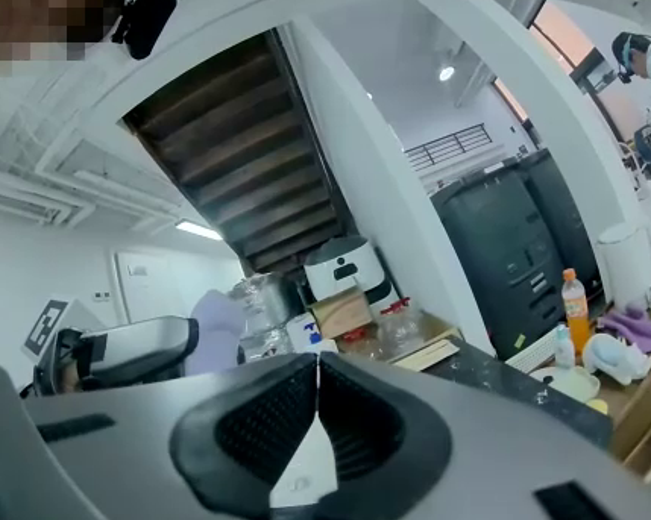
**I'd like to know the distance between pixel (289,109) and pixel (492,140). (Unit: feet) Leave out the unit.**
23.4

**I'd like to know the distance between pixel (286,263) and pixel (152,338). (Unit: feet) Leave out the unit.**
8.8

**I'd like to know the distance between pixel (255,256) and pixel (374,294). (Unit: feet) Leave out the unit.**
5.8

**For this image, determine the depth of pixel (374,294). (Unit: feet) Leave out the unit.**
4.8

